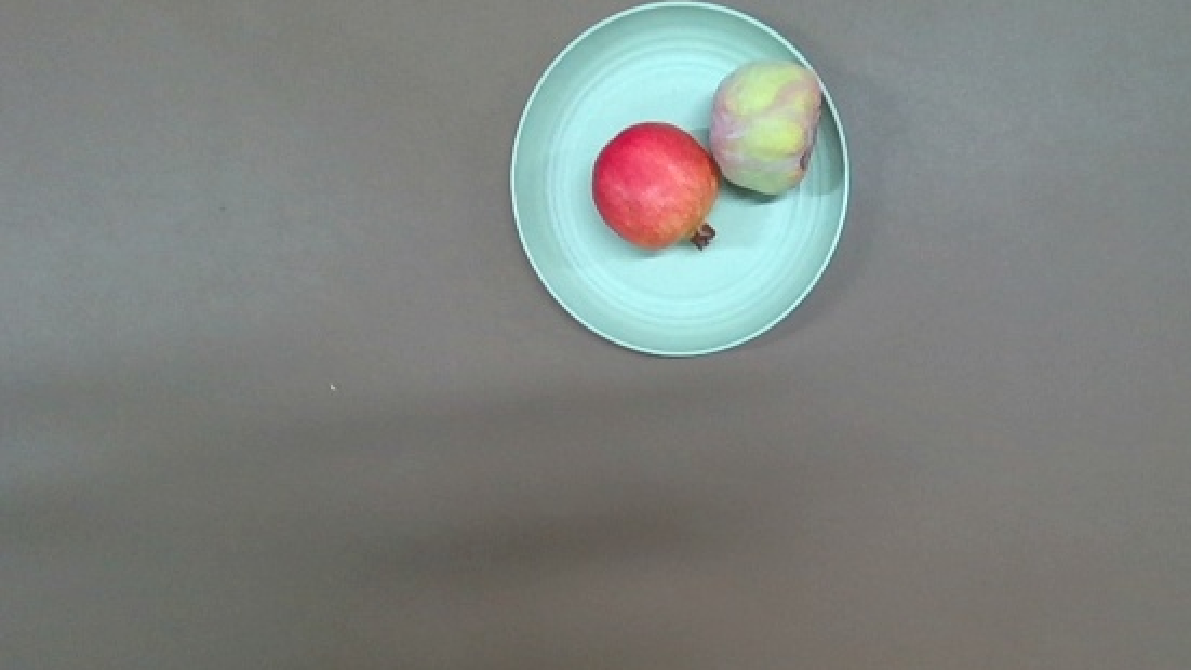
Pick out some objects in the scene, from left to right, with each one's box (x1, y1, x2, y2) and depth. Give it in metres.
mint green plate: [510, 0, 849, 357]; 0.553 m
red pomegranate: [592, 121, 720, 249]; 0.509 m
green purple fruit: [709, 61, 821, 195]; 0.488 m

